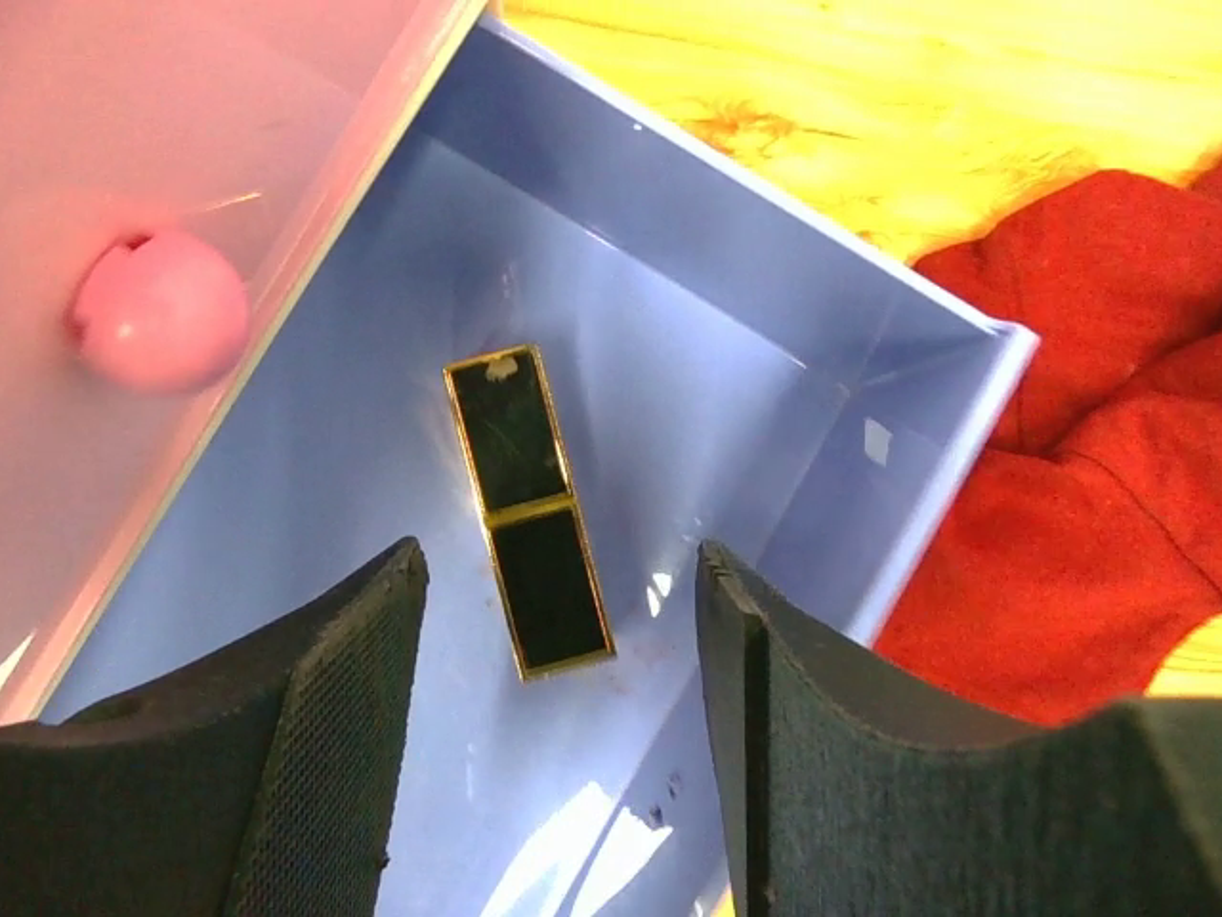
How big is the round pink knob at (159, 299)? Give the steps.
Physical span ≈ 1.8 cm
Opposite edges: (159, 234), (159, 392)
Apparent span = 392 - 234 = 158 px
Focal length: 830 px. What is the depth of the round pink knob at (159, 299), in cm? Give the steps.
Depth = focal length * physical span / apparent span = 830 * 1.8 / 158 = 9.5 cm
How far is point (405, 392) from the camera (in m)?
0.209
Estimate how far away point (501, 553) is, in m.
0.186
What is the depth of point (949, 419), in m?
0.148
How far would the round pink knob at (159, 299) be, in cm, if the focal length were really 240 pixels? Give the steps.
Depth = focal length * physical span / apparent span = 240 * 1.8 / 158 = 2.7 cm
